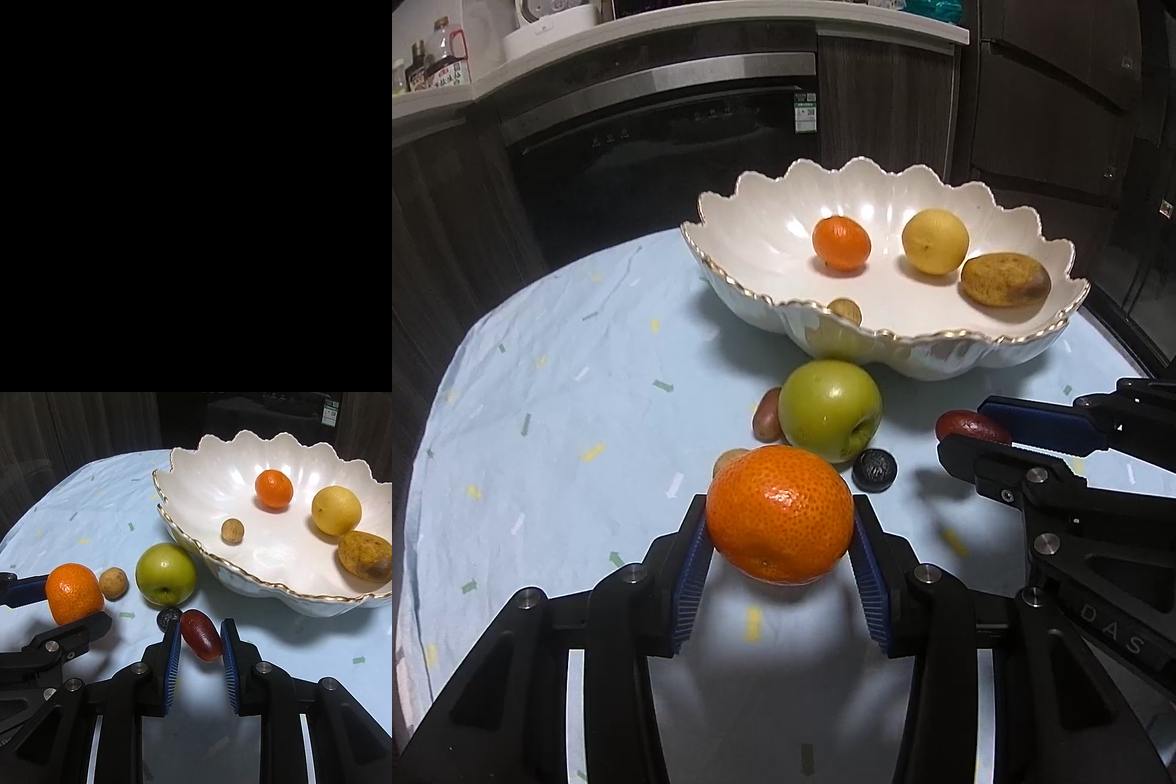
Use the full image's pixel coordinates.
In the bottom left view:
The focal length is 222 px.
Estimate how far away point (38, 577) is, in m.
0.12
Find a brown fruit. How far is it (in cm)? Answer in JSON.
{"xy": [366, 556], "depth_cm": 14.1}
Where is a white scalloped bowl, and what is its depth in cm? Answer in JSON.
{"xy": [193, 493], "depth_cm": 23.6}
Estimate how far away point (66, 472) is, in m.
0.44
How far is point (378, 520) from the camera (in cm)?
19.7
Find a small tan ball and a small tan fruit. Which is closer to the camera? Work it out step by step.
Small tan ball: at (232, 531), depth ~ 20.0 cm
Small tan fruit: at (113, 583), depth ~ 17.5 cm
Comparison: 17.5 < 20.0
Closer: small tan fruit
